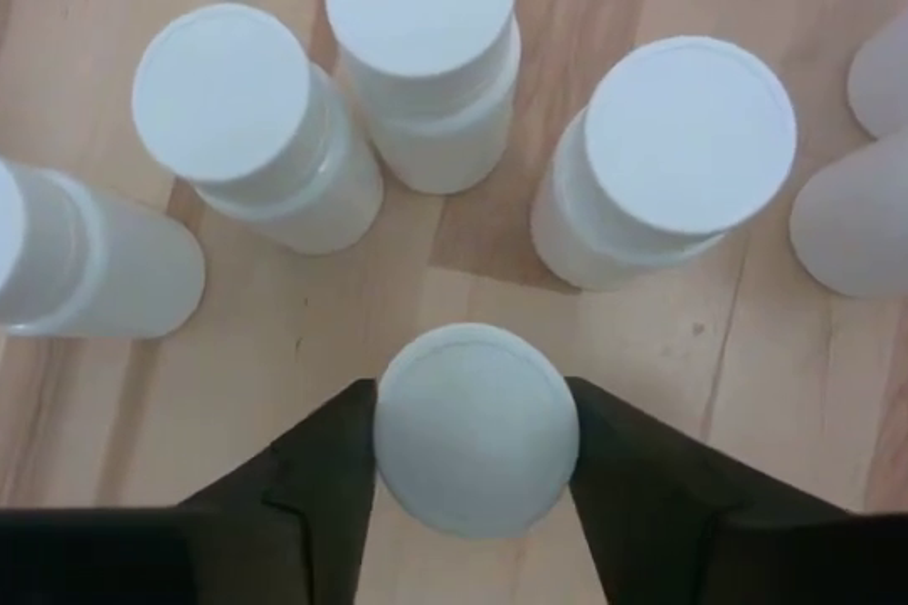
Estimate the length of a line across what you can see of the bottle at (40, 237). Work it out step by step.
Actual size ≈ 3.7 cm
Opposite edges: (23, 334), (52, 172)
Size in pixels = √((52 − 23)² + (334 − 172)²) = 165 px
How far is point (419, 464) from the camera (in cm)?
9.3
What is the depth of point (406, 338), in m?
0.167
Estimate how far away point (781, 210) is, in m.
0.159
